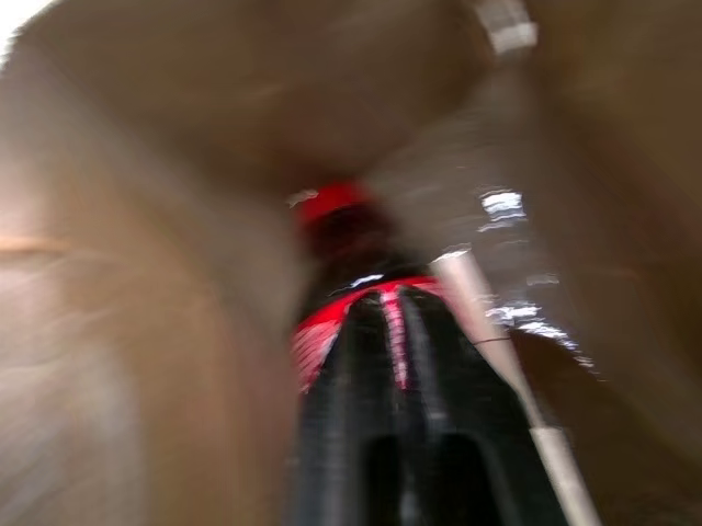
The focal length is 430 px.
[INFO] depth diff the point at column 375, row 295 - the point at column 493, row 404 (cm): 3.2
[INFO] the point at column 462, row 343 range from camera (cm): 7.1
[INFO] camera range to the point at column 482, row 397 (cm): 6.3
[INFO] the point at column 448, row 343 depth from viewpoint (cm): 7.1
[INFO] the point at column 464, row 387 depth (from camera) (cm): 6.4
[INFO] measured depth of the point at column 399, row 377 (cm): 7.2
